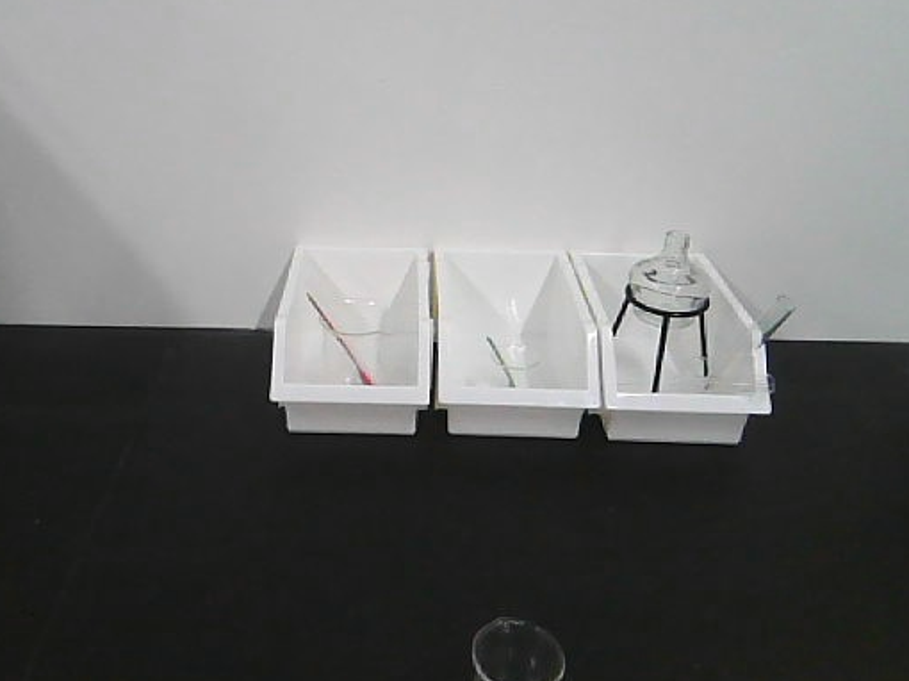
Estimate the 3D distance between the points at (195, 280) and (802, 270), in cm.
71.7
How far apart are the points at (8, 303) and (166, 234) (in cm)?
22.9
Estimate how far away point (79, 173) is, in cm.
100.2
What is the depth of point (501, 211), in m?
1.001
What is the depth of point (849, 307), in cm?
103.8
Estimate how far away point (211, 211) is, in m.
1.016
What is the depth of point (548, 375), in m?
0.970
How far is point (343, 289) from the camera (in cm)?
103.8
